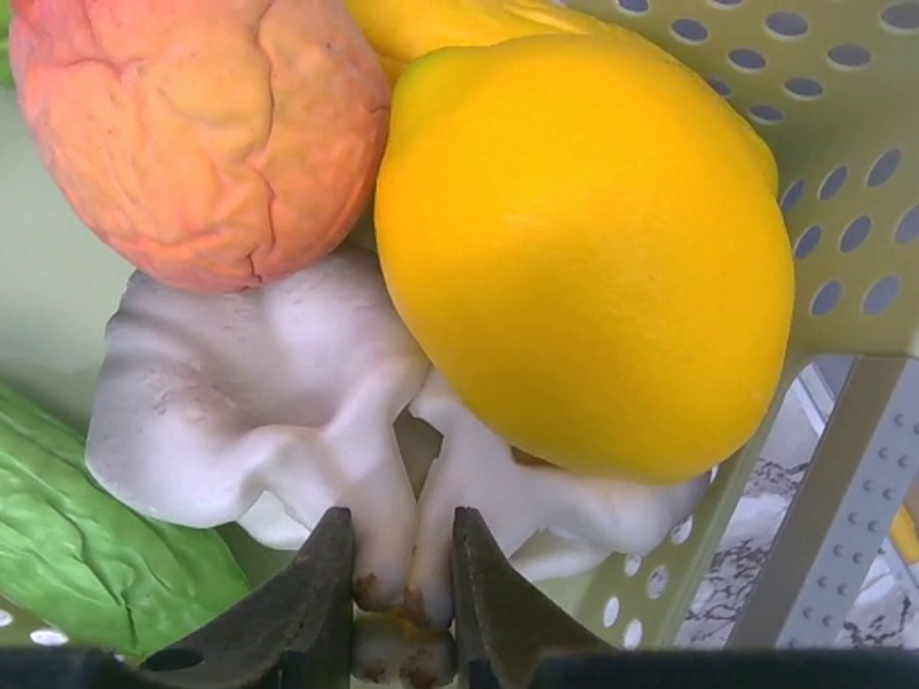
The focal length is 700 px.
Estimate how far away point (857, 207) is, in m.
0.149
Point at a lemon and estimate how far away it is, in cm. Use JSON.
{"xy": [586, 250], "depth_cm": 11.9}
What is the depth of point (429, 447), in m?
0.152
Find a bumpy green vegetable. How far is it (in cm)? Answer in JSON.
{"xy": [6, 491], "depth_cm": 15.9}
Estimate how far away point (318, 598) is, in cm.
9.4
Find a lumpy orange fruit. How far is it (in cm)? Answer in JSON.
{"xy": [193, 136], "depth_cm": 11.2}
